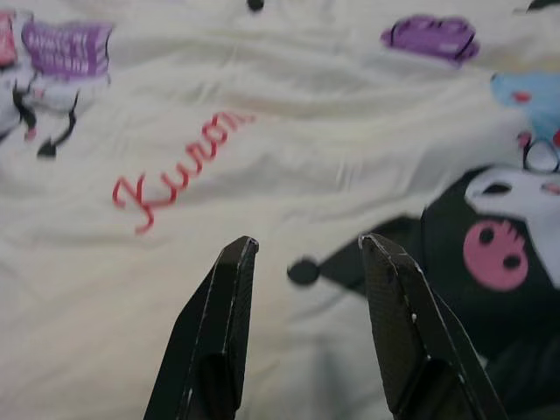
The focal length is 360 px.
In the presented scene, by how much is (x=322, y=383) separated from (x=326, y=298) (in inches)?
1.57

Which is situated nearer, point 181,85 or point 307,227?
point 307,227

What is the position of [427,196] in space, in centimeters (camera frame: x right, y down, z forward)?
(9.0, -0.9, 22.4)

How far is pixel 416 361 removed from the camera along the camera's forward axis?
0.225 ft

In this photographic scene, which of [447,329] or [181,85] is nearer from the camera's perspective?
[447,329]

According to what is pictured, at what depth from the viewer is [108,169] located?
0.841 feet

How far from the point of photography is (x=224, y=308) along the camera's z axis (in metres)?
0.075

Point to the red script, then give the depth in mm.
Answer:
[184,181], 245 mm

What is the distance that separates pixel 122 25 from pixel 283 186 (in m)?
0.242

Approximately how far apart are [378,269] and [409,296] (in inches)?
0.70

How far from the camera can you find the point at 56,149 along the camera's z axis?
27.0 centimetres

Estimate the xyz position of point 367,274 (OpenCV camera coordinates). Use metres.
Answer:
(0.025, 0.018, 0.105)

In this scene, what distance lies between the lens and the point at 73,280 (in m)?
0.215

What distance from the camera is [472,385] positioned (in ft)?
0.202

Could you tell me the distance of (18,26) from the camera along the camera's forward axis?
0.359m

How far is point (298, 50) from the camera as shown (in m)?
0.306

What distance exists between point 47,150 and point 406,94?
0.273m

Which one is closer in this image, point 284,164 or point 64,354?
point 64,354
